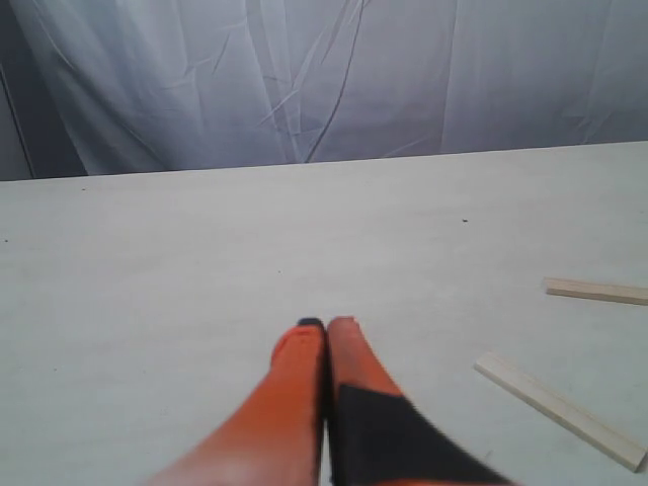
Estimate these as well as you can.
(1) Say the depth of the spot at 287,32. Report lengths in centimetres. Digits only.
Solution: 73
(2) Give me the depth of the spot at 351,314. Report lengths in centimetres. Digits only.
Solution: 42
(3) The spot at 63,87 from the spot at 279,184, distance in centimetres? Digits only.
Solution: 41
